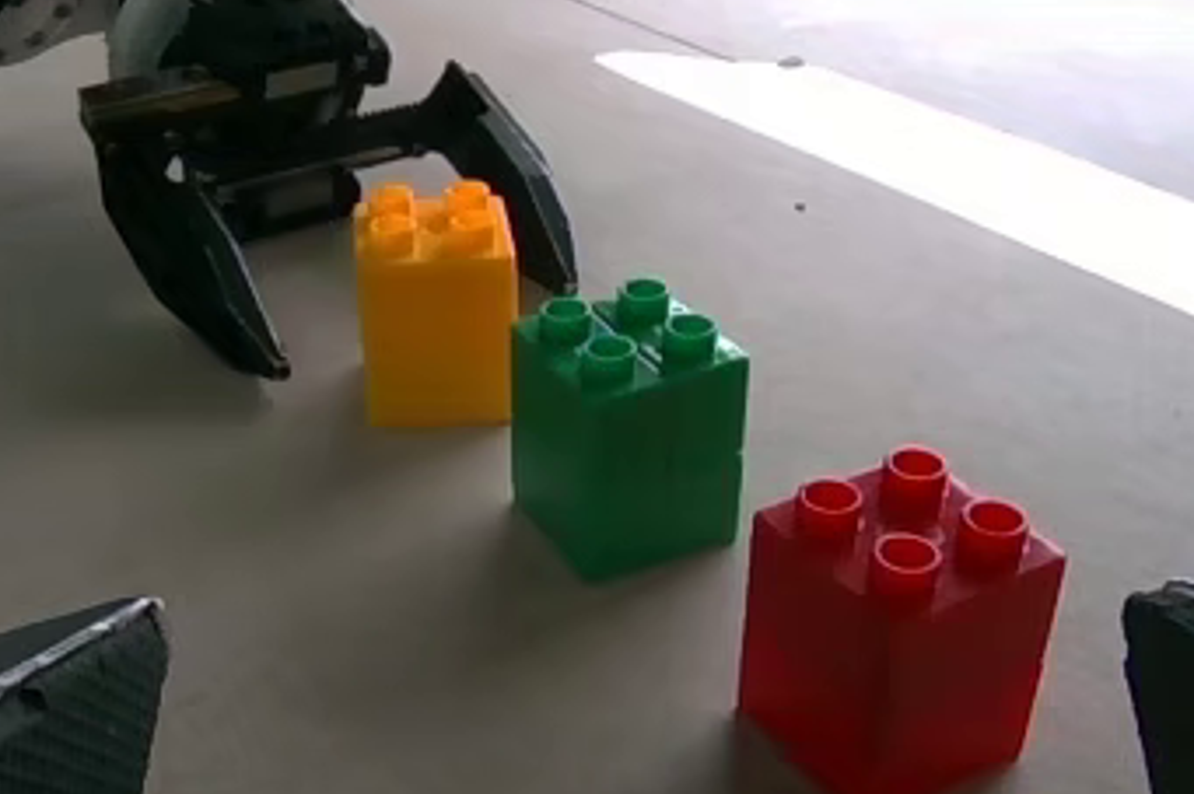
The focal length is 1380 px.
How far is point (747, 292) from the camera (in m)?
0.325
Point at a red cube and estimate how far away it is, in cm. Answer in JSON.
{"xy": [898, 589], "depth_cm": 17.5}
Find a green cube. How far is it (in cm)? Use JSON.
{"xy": [628, 379], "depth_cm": 22.7}
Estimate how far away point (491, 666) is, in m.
0.218
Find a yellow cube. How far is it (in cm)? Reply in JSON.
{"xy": [439, 306], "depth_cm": 27.2}
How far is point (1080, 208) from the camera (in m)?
0.360
